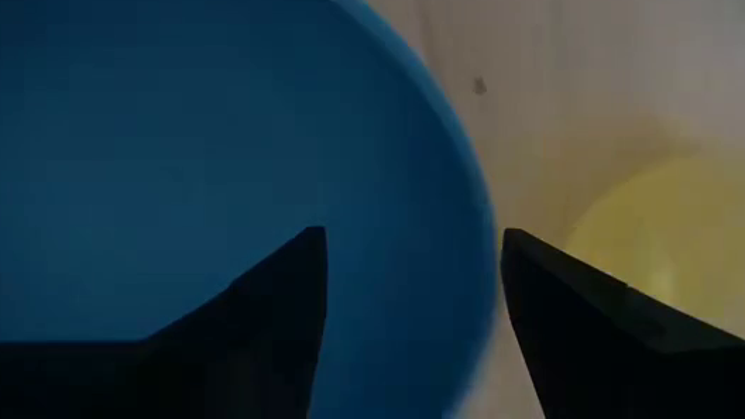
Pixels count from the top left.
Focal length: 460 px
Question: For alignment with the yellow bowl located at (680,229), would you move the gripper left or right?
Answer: right

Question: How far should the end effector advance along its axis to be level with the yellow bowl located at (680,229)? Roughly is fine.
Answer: approximately 3 inches

